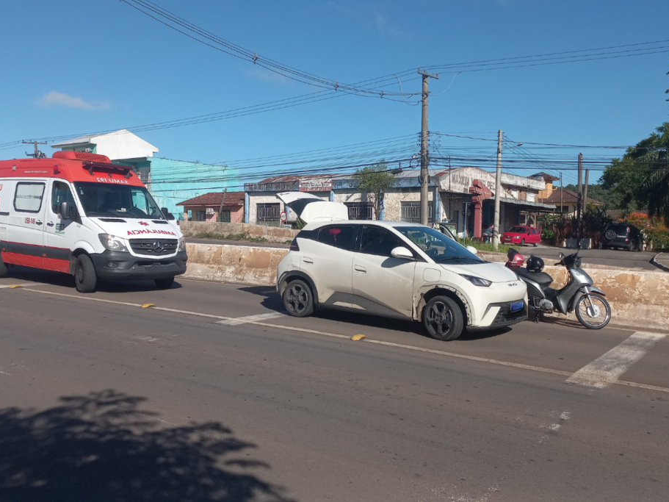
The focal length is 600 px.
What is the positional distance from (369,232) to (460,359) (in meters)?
2.72

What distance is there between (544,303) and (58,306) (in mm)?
8333

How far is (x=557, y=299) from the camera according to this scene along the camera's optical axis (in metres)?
9.57

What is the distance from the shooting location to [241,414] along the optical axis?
5.18m

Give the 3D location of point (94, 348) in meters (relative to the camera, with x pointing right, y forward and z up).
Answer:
(-3.00, 7.43, -1.22)

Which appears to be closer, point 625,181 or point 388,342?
point 388,342

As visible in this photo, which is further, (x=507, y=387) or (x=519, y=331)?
(x=519, y=331)

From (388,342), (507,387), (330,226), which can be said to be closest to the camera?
(507,387)

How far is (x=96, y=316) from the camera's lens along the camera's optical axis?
9669mm

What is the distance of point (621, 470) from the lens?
4226mm

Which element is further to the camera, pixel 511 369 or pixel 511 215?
pixel 511 215

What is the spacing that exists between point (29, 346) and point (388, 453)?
206 inches

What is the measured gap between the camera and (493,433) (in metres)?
4.88

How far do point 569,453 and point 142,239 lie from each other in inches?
372

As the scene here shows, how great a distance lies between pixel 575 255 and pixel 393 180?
105ft

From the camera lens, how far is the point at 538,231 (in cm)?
4737

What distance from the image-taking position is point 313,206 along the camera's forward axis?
19618 mm

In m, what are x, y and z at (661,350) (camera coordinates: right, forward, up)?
(4.37, 8.04, -1.33)

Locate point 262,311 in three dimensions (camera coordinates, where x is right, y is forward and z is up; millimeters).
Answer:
(-1274, 10555, -1065)

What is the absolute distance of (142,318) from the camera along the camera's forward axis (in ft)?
31.4

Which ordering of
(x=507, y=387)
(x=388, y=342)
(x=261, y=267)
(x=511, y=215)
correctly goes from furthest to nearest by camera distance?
(x=511, y=215) → (x=261, y=267) → (x=388, y=342) → (x=507, y=387)

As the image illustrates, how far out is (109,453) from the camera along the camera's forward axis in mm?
4323

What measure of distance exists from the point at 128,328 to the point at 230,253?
702 cm
